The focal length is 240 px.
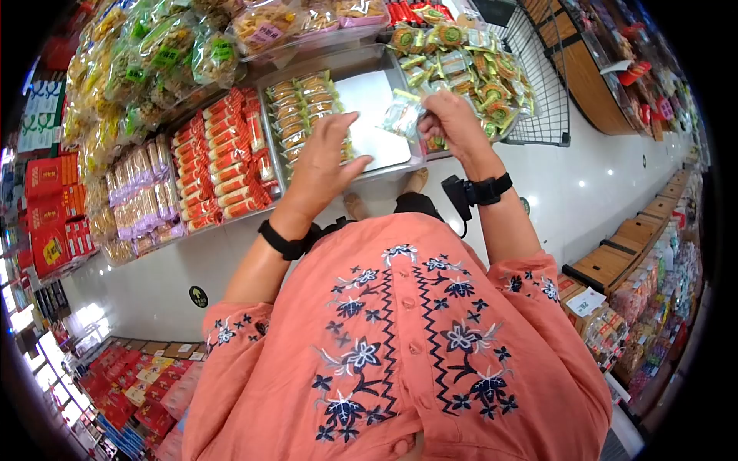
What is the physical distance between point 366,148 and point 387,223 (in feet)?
0.80

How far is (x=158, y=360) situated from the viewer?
124.4 cm

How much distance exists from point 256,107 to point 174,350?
6.919 ft

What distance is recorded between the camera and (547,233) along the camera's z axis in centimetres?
149.0

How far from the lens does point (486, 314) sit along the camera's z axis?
0.559 feet

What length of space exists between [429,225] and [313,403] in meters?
0.28

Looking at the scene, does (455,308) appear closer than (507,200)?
Yes

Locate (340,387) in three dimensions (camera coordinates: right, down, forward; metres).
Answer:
(-0.010, 0.113, 0.141)

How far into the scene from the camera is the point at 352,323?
0.639 feet

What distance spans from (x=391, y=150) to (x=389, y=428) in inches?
19.90

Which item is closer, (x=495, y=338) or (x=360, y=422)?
(x=360, y=422)

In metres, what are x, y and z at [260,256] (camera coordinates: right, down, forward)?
(-0.138, 0.041, 0.325)

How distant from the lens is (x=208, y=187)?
454 mm

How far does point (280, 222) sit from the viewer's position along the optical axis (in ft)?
1.06

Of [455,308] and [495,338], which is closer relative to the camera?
[495,338]

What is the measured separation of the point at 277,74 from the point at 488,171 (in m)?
0.46

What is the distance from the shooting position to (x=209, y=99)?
40.7 cm

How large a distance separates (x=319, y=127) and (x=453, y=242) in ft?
0.80

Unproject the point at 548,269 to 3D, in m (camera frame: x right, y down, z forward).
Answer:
(0.281, 0.060, 0.256)

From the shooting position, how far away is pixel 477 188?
307 mm

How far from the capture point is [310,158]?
30.5 centimetres

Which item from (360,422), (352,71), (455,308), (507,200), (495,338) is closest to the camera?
(360,422)

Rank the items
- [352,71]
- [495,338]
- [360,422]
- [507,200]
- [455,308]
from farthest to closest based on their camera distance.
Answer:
[352,71]
[507,200]
[455,308]
[495,338]
[360,422]
